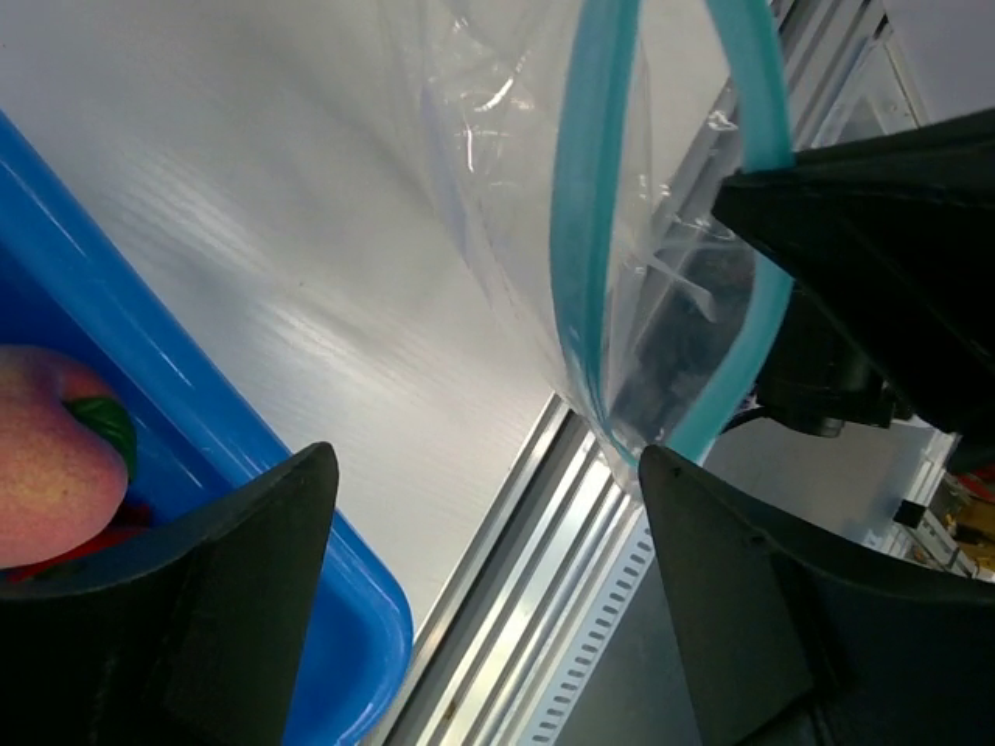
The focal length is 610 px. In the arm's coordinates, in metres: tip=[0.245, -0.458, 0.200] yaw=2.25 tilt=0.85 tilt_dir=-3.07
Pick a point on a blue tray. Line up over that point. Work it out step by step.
Blue tray: pixel (73, 299)
Where the gripper would land: (292, 351)
Error right in the picture: about -0.084 m
Error up in the picture: about 0.037 m
Picture right, in the arm's axes = (cos(yaw), sin(yaw)) = (cos(2.25), sin(2.25)) = (-0.628, 0.778)
Picture up, in the arm's axes = (-sin(yaw), cos(yaw)) = (-0.778, -0.628)
Move = error right * picture right + error up * picture up = -0.084 * (-0.628, 0.778) + 0.037 * (-0.778, -0.628) = (0.024, -0.089) m
Target = tip + move = (0.245, -0.458) + (0.024, -0.089) = (0.269, -0.547) m
Length of the move = sqrt(0.024^2 + (-0.089)^2) = 0.092 m
Lined up already (within 0.02 m)? 0.092 >= 0.02, so no
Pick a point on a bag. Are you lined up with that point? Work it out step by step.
Bag: pixel (647, 311)
Where the gripper would land: (292, 351)
Error right in the picture: about 0.243 m
Error up in the picture: about 0.012 m
Picture right, in the arm's axes = (cos(yaw), sin(yaw)) = (cos(2.25), sin(2.25)) = (-0.628, 0.778)
Picture up, in the arm's axes = (-sin(yaw), cos(yaw)) = (-0.778, -0.628)
Move = error right * picture right + error up * picture up = 0.243 * (-0.628, 0.778) + 0.012 * (-0.778, -0.628) = (-0.162, 0.182) m
Target = tip + move = (0.245, -0.458) + (-0.162, 0.182) = (0.083, -0.276) m
Length of the move = sqrt((-0.162)^2 + 0.182^2) = 0.244 m
Lined up (within 0.02 m)? 0.244 >= 0.02, so no
